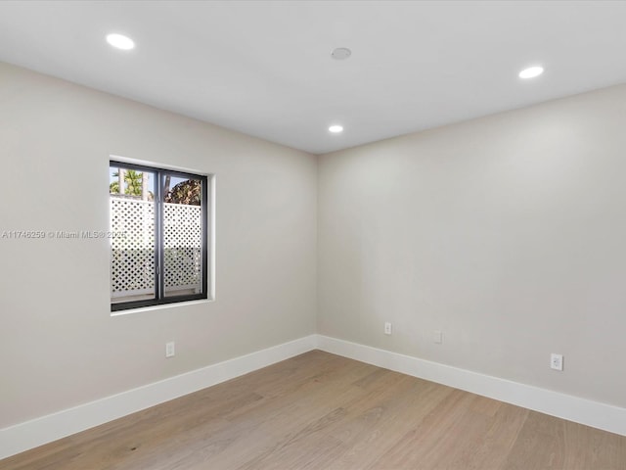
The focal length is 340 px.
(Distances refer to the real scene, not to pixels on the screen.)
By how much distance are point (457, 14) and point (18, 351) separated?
324 cm

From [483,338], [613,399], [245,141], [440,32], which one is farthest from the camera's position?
[245,141]

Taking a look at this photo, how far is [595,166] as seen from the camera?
2543 mm

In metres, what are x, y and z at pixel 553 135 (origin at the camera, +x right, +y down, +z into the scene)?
(1.91, -0.79, 2.71)

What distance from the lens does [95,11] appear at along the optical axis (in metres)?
1.68

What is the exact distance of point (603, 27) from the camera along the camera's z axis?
1794 millimetres

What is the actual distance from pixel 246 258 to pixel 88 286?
1449 millimetres

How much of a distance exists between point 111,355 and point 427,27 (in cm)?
305

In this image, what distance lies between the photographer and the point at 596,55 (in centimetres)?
206

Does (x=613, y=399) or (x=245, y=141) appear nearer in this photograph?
(x=613, y=399)

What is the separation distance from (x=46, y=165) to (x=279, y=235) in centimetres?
220

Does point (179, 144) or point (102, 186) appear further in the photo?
point (179, 144)

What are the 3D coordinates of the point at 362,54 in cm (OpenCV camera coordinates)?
(30, -109, 206)

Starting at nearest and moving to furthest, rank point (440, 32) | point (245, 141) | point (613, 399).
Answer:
1. point (440, 32)
2. point (613, 399)
3. point (245, 141)

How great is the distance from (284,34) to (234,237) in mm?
2061

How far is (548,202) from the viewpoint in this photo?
8.96ft

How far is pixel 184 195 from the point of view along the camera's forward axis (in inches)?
127

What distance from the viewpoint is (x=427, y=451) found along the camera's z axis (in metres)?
2.24

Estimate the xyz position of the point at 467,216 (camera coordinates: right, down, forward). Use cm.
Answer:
(143, -17, 316)

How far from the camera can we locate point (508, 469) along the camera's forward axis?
2.05 metres

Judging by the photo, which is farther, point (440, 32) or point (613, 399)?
point (613, 399)

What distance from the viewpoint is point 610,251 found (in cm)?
247

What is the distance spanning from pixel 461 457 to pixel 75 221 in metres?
3.07
